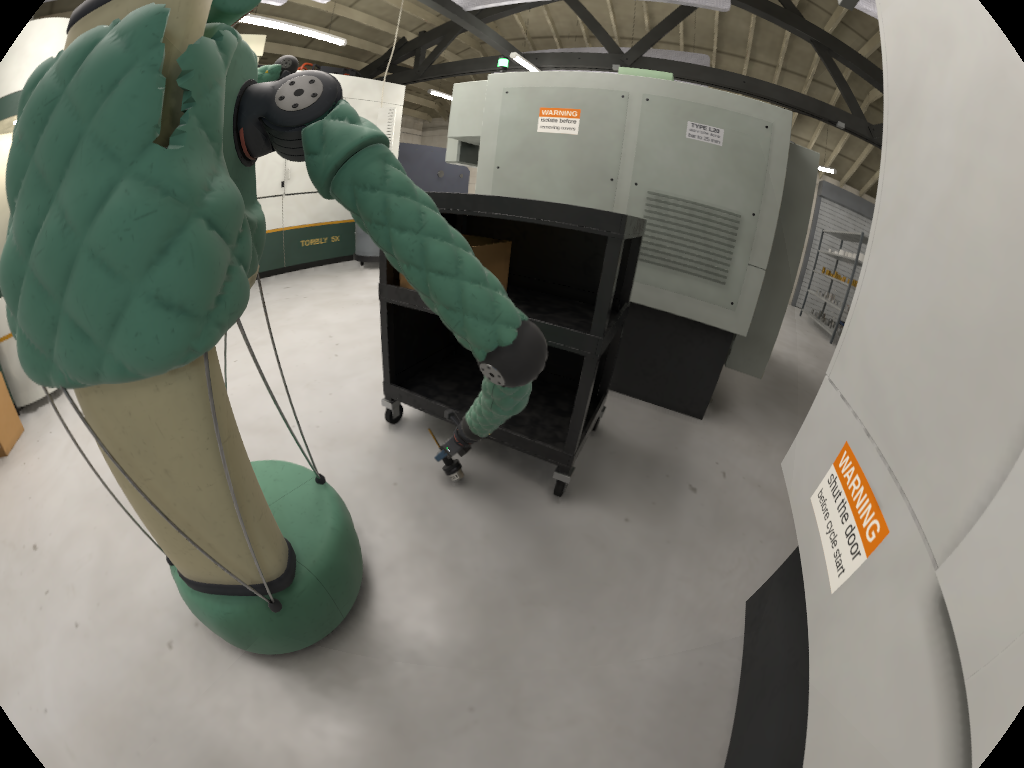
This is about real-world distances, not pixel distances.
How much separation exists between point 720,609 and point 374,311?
270.3cm

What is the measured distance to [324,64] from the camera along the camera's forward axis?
4.177 m

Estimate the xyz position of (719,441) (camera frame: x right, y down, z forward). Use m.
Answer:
(1.003, 0.278, 1.552)

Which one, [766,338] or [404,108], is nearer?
[766,338]

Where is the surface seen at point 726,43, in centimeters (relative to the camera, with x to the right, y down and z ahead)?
(337.6, -535.8, 318.9)

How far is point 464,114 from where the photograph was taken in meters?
1.587

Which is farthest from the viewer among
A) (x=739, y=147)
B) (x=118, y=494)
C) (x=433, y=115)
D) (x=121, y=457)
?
(x=433, y=115)

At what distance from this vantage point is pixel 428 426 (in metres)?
1.445

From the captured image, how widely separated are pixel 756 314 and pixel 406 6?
630.0cm

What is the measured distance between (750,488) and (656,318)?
88.9 cm

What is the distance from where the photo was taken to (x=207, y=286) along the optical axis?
27.4 cm

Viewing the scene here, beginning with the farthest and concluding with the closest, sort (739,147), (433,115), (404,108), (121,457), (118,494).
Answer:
(433,115) → (404,108) → (739,147) → (118,494) → (121,457)

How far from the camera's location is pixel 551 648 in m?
0.712

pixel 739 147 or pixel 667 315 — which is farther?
pixel 667 315

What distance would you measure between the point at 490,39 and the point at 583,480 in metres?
4.661

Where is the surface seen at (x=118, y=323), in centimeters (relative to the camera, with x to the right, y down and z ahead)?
(-39.5, -6.1, 20.7)

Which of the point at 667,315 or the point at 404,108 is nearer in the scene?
the point at 667,315

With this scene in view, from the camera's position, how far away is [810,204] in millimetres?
1186

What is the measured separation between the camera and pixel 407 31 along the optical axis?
3.992 metres

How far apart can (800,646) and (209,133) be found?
1.183m

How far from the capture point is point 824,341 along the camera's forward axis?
397.1 cm

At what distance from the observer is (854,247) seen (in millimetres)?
5041

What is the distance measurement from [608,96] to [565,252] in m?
0.813
